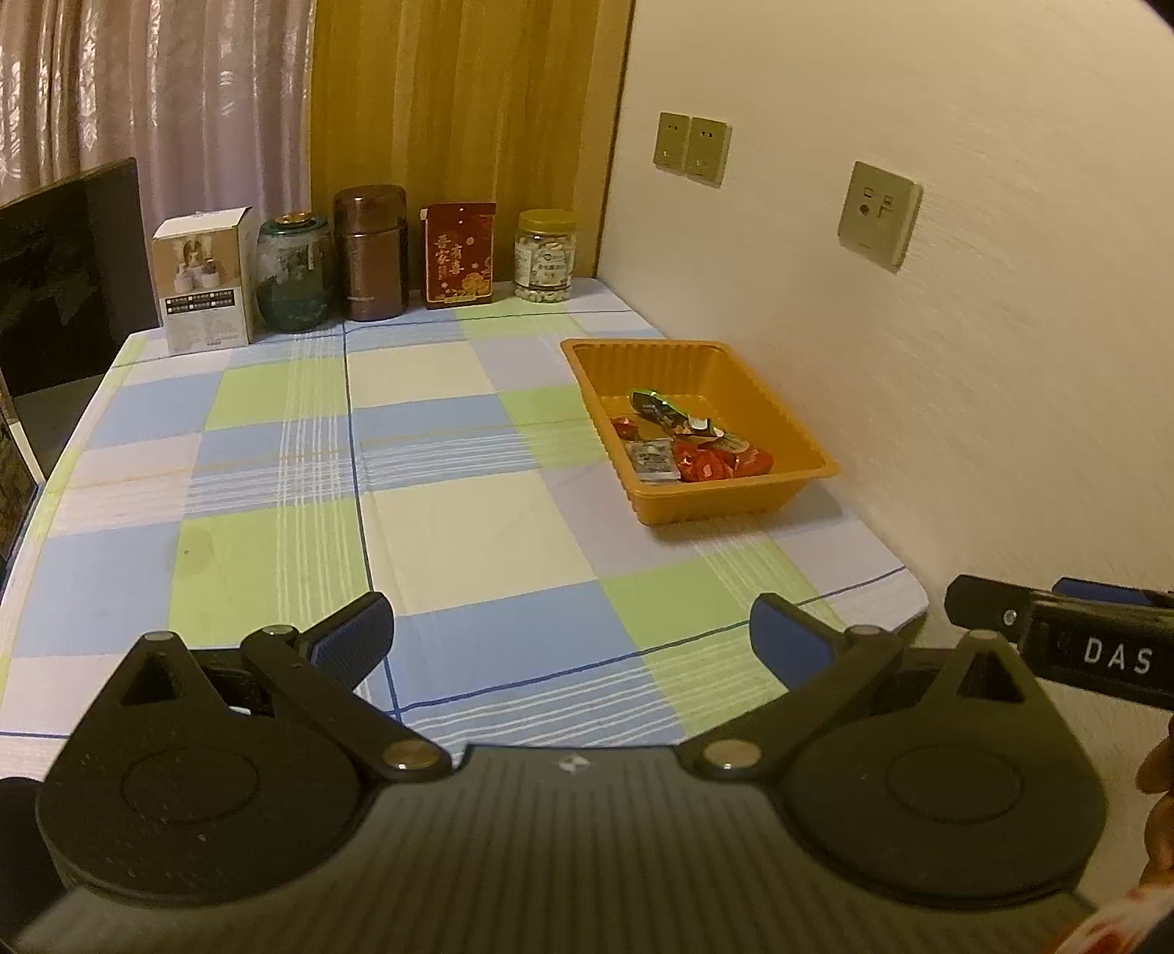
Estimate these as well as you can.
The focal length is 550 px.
(1) Within the frame, could more equal-width items be lined up side by side to the right of the brown canister than to its left?
Solution: yes
(2) Which side should I shove the brown canister from, left or right, so it slides out of the frame across the more distant side edge?
Solution: left
